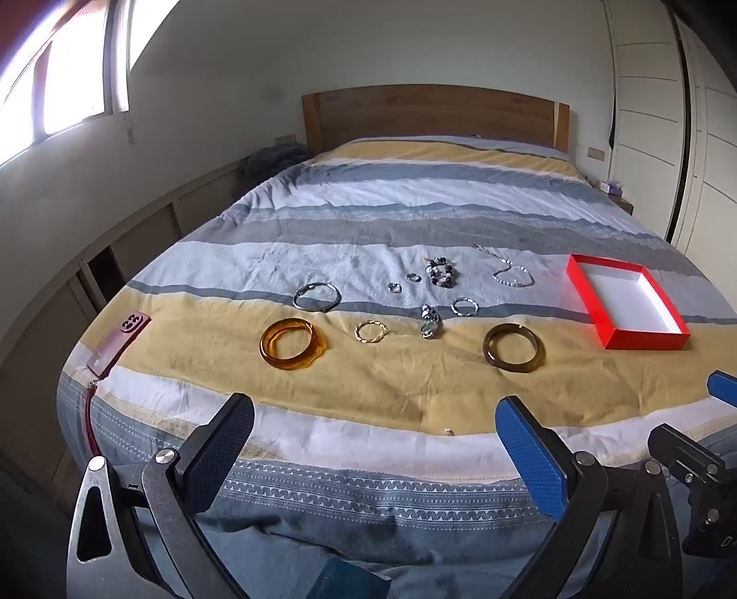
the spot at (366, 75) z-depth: 140 centimetres
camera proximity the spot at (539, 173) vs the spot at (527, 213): The spot at (527, 213)
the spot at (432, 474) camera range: 22 centimetres
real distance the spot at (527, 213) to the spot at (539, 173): 77 centimetres
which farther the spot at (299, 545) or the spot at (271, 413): The spot at (271, 413)
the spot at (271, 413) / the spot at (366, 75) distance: 203 centimetres
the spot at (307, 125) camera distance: 164 centimetres
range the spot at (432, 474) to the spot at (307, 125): 211 centimetres
